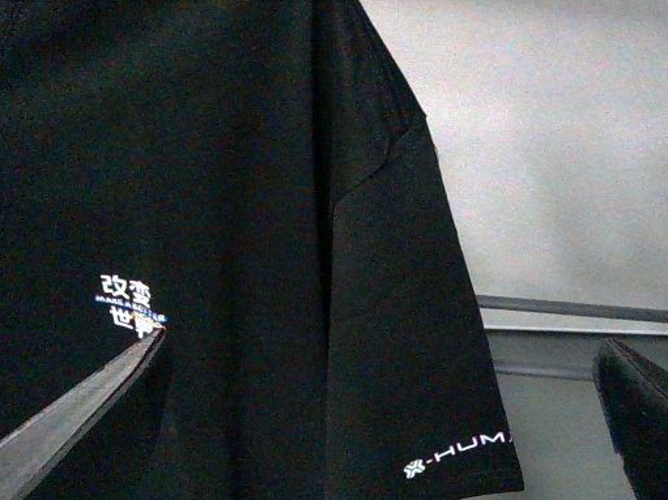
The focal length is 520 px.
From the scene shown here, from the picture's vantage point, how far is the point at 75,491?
0.07 meters

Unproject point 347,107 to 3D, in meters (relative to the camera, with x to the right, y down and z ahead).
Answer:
(0.006, -0.063, 0.232)

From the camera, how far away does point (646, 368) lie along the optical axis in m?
0.09

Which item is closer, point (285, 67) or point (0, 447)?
point (0, 447)

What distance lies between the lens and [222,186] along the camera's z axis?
257 millimetres

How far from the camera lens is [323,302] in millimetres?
291

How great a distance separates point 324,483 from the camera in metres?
0.32

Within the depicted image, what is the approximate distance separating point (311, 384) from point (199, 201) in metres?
0.13

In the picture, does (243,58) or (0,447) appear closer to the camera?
(0,447)

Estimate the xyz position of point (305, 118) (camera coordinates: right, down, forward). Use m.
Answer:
(-0.013, -0.060, 0.237)

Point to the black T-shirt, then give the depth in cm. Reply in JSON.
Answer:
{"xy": [175, 129], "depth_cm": 24.1}

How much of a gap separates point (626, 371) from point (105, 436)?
0.284ft

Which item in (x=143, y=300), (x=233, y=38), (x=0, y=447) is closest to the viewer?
(x=0, y=447)

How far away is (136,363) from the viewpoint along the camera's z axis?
0.09m

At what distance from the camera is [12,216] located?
28.2cm

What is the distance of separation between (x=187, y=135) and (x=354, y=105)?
0.08m

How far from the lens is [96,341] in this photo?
33.4 centimetres

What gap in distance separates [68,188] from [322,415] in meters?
0.20
